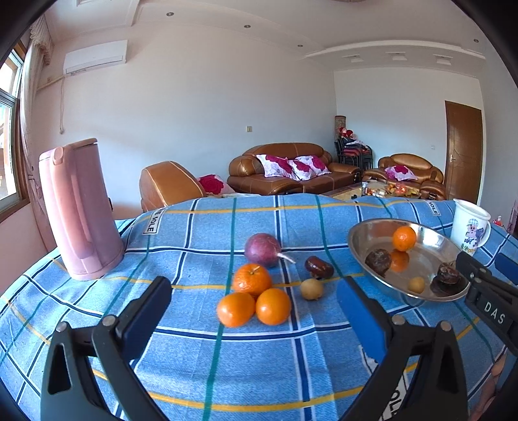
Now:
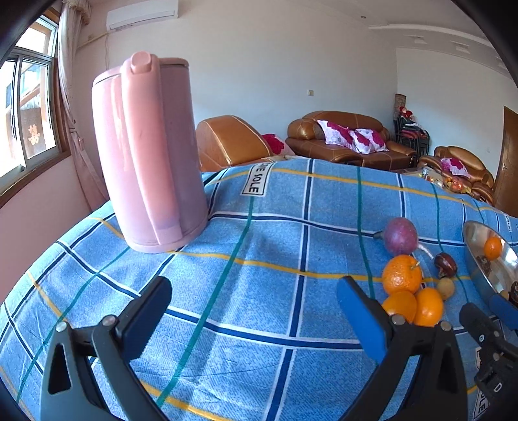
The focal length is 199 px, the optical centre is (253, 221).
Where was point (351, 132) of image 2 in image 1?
[290, 162]
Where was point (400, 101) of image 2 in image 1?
[340, 122]
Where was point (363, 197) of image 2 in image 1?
[236, 222]
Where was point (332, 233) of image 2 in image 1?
[206, 256]
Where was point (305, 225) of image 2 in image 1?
[184, 252]
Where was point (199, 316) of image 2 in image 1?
[102, 314]
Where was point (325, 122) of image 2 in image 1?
[264, 156]
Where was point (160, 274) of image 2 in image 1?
[87, 292]
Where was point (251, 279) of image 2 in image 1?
[137, 291]
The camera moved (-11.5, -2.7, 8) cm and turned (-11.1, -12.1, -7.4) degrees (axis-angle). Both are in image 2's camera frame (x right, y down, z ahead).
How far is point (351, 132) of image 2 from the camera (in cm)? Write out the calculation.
Same point in image 1: (290, 162)
Lens distortion: too large to triangulate
Depth by eye ≈ 213.1 cm
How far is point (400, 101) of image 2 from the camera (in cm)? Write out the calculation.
Same point in image 1: (340, 122)
Lens distortion: too large to triangulate
Depth by eye ≈ 272.2 cm
